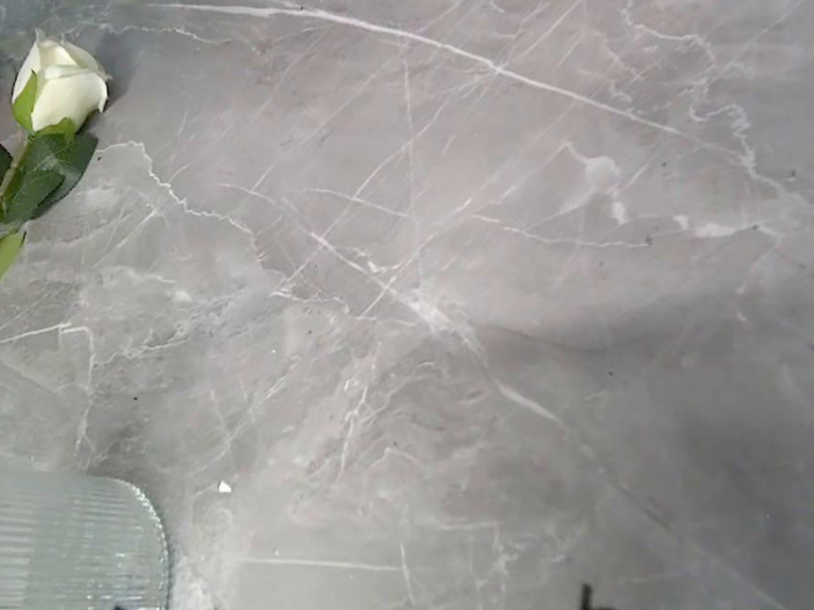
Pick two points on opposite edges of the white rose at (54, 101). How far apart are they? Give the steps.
Physical size: about 5.1 cm
Opposite edges: (40, 131), (81, 49)
Size in pixels = sqrt((81 - 40)^2 + (131 - 49)^2) = 92 px
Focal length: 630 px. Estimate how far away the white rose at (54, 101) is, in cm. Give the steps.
Distance = focal length * physical size / size in pixels = 630 * 5.1 / 92 = 34.9 cm
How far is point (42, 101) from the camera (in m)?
0.37
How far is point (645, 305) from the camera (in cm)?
19.3
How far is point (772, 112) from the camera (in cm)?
19.5
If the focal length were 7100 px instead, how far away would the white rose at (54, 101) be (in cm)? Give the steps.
Distance = focal length * physical size / size in pixels = 7100 * 5.1 / 92 = 393.6 cm
